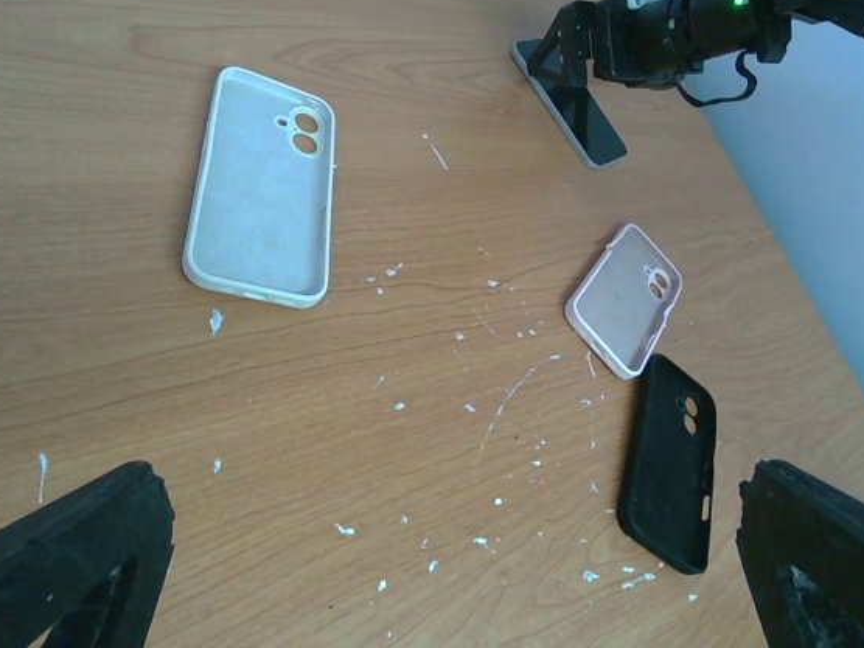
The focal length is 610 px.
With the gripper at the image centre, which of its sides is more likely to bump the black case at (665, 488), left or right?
right
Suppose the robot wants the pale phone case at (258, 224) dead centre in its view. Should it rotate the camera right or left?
left
